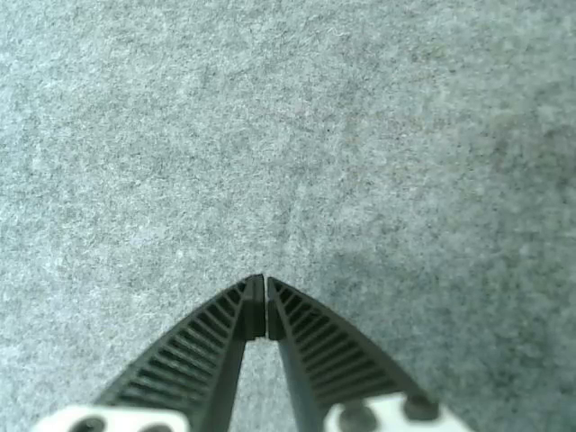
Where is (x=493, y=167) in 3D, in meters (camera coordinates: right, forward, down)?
(0.081, 0.160, -0.019)

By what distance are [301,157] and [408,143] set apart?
4.5 centimetres

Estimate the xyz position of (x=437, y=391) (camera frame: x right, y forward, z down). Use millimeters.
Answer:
(54, 144, 62)

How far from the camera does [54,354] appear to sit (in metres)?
0.18

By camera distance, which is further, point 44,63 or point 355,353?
point 44,63

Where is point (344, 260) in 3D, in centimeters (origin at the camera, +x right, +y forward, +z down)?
(2.3, 16.4, 1.8)

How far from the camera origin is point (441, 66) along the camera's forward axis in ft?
0.58

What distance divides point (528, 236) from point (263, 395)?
0.383ft

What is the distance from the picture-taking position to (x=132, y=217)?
7.55 inches

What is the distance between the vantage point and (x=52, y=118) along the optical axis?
0.22 meters

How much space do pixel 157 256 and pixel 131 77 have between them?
98mm

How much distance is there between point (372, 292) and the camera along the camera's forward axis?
0.16 meters

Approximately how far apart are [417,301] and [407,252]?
0.062 ft

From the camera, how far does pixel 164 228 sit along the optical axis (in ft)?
0.61

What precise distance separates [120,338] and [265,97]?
4.99 inches

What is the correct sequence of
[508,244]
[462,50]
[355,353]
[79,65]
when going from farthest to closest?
[79,65]
[462,50]
[508,244]
[355,353]

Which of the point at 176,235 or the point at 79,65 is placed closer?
the point at 176,235

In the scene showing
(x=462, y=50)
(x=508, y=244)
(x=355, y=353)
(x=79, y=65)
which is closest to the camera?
(x=355, y=353)

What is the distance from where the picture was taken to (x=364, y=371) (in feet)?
0.28

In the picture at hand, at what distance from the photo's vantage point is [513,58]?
0.557ft

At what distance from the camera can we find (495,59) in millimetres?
171

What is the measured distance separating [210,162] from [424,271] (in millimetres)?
106
